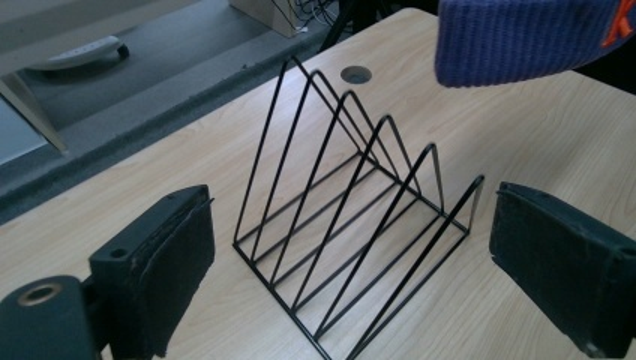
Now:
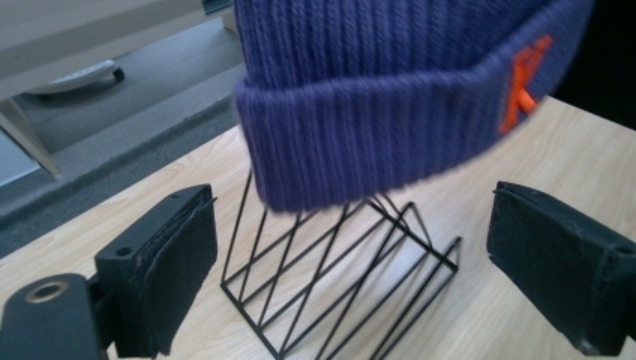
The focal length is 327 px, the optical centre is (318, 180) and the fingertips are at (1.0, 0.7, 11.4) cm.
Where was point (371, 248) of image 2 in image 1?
[381, 212]
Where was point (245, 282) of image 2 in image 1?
[257, 242]
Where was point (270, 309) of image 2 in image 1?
[282, 268]
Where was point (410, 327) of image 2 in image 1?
[420, 287]
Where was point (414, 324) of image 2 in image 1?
[425, 284]
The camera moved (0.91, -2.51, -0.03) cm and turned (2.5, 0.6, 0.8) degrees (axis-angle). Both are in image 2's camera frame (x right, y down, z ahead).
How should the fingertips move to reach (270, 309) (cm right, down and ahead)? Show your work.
Match in image 1: (282, 268)
Lens distortion: small
Corrected for the turn = (282, 268) rotated by (-2.5, -0.6, -0.8) degrees = (279, 284)
Shift in y = 284 − 309 = -25 px
Pixels from centre = 284 − 180 = 104 px
Depth = (focal length × move down − pixels from centre × move ahead) / shift = (327 × (-2.51) − 104 × (-0.03)) / (-25) = (-820.77 − (-3.12)) / (-25) = -817.65 / (-25) = 32.7 cm
Right of the camera = (x − centre x) × depth / focal length = (270 − 318) × 32.7 / 327 = -4.8 cm
Down from the camera = (y − centre y) × depth / focal length = (309 − 180) × 32.7 / 327 = 12.9 cm
From the fingertips = (right, down, depth) − fingertips = (-4.8, 12.9, 32.7) − (1.0, 0.7, 11.4) = (-5.8, 12.2, 21.3) cm
Between the fingers? no
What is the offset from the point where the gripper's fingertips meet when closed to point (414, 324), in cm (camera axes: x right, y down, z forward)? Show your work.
Match in image 1: (425, 284)
Lens distortion: small
Corrected for the turn = (425, 284) rotated by (-2.5, -0.6, -0.8) degrees = (424, 298)
Shift in y = 298 − 324 = -26 px
Pixels from centre = 298 − 180 = 118 px
Depth = (focal length × move down − pixels from centre × move ahead) / shift = (327 × (-2.51) − 118 × (-0.03)) / (-26) = (-820.77 − (-3.54)) / (-26) = -817.23 / (-26) = 31.4 cm
Right of the camera ≈ 9.3 cm
Down from the camera ≈ 14.0 cm
From the fingertips = (right, down, depth) − fingertips = (9.3, 14.0, 31.4) − (1.0, 0.7, 11.4) = (8.3, 13.3, 20.0) cm
Between the fingers? no
